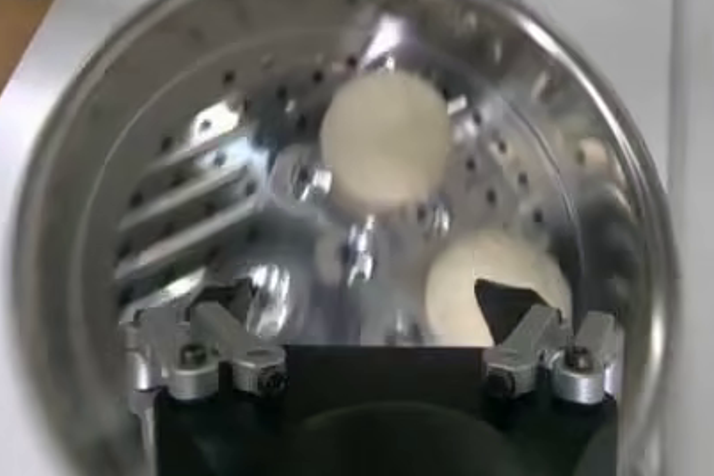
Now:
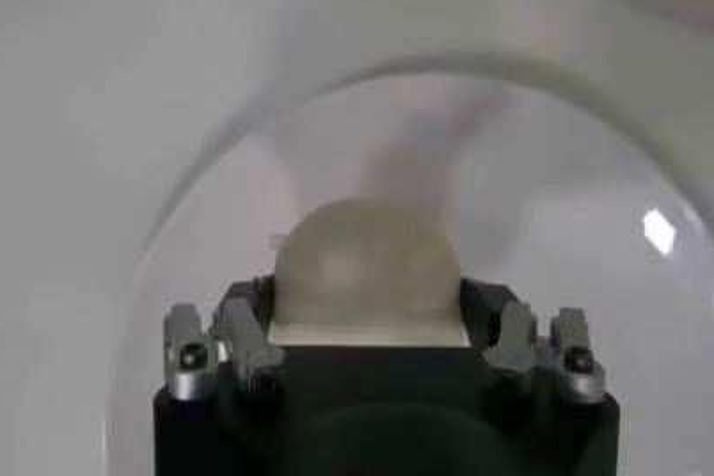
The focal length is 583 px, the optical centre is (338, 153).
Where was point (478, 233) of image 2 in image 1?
out of view
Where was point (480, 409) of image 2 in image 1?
on the gripper
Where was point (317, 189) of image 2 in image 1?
out of view
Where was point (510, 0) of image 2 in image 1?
out of view
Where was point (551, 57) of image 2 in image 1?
out of view
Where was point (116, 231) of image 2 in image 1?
out of view
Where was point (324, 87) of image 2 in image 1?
out of view
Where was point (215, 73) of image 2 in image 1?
out of view
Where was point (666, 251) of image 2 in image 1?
out of view
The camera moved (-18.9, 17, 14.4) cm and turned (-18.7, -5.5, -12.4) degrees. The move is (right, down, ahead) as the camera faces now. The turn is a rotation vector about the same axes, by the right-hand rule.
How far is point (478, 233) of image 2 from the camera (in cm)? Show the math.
Same point in image 1: out of view, so can't triangulate
Estimated depth ≈ 30.4 cm
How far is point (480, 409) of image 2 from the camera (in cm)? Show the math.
Same point in image 1: it moves with the camera, so can't triangulate
Estimated depth ≈ 13.9 cm
